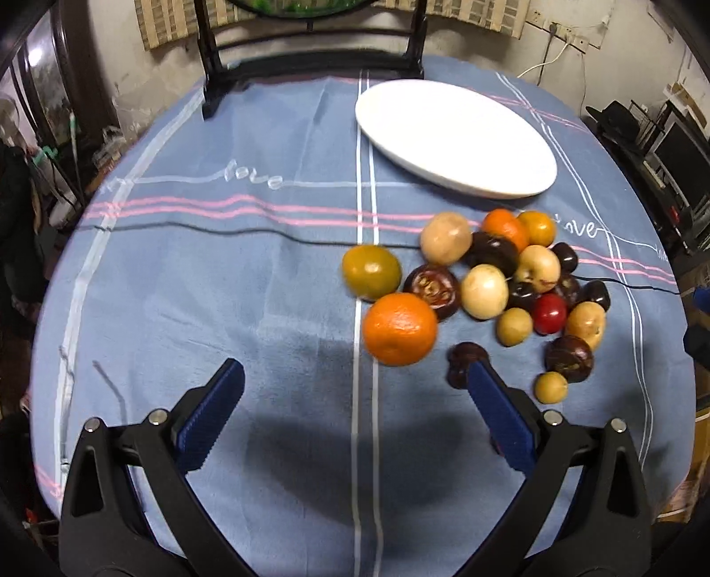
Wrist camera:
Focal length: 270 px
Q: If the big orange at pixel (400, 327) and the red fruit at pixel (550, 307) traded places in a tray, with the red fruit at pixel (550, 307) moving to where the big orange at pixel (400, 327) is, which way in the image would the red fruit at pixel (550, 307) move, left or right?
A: left
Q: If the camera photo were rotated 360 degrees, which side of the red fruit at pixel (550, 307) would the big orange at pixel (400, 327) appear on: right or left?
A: left
